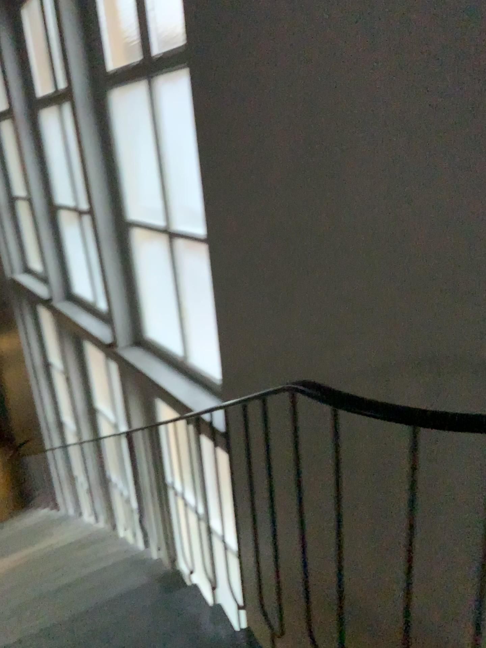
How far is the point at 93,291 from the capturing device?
4004mm

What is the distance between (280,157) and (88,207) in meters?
2.32

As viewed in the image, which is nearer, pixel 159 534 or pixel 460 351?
pixel 460 351

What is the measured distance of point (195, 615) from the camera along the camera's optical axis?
2.16 metres

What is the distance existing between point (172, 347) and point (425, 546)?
2.18 meters

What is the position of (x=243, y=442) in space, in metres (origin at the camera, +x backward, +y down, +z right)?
(-2.47, 0.57, 0.01)

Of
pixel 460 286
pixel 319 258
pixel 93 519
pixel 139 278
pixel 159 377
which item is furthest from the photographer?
pixel 93 519

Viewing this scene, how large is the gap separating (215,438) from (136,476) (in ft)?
4.00

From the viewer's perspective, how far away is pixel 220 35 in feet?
6.13

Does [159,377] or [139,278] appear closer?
[159,377]

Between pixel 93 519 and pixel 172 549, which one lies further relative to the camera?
pixel 93 519

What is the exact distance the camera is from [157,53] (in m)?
2.93

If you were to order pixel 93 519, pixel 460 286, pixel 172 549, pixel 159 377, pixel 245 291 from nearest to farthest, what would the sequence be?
pixel 460 286 < pixel 245 291 < pixel 172 549 < pixel 159 377 < pixel 93 519

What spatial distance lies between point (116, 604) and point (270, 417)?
51.2 inches

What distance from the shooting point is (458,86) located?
47.3 inches

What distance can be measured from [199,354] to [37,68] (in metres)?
2.61

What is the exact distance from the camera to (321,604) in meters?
2.27

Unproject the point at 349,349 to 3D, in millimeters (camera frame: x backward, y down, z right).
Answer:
(-1733, 103, 342)

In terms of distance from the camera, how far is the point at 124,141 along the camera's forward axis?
3461 mm

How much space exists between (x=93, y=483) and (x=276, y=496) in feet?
10.1

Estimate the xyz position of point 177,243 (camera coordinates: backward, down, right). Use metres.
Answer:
(-3.13, -0.43, -0.37)

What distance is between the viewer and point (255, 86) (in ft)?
5.90

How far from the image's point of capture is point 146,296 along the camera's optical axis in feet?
12.3
